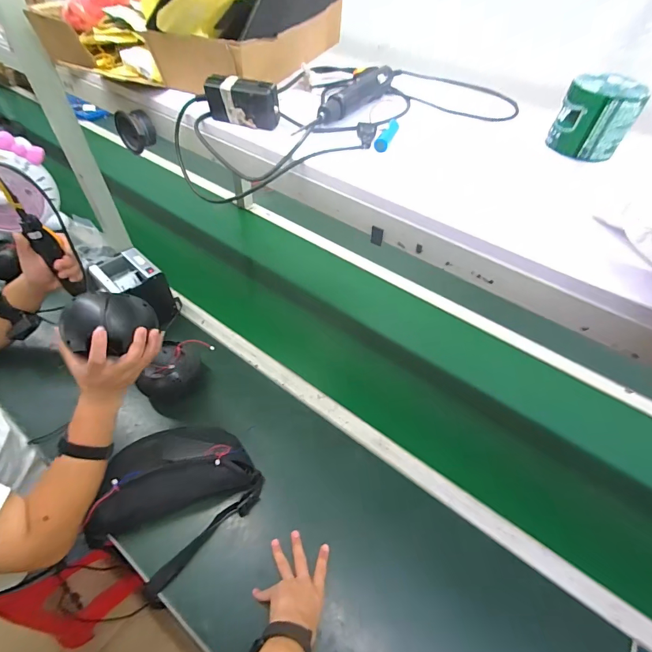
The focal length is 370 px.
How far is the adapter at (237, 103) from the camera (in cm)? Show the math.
Edges: (204, 95), (279, 108)
Physical span ≈ 10.2 cm
Apparent span = sqrt((279 - 204)^2 + (108 - 95)^2) = 76 px
Depth = focal length * physical span / apparent span = 370 * 10.2 / 76 = 49.7 cm
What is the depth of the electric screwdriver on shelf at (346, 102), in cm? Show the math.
Edges: (309, 125), (393, 78)
Physical span ≈ 14.1 cm
Apparent span = sqrt((393 - 309)^2 + (125 - 78)^2) = 96 px
Depth = focal length * physical span / apparent span = 370 * 14.1 / 96 = 54.3 cm
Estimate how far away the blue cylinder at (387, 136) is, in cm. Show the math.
Edges: (396, 120), (376, 151)
Physical span ≈ 5.0 cm
Apparent span = sqrt((396 - 376)^2 + (151 - 120)^2) = 37 px
Depth = focal length * physical span / apparent span = 370 * 5.0 / 37 = 50.0 cm
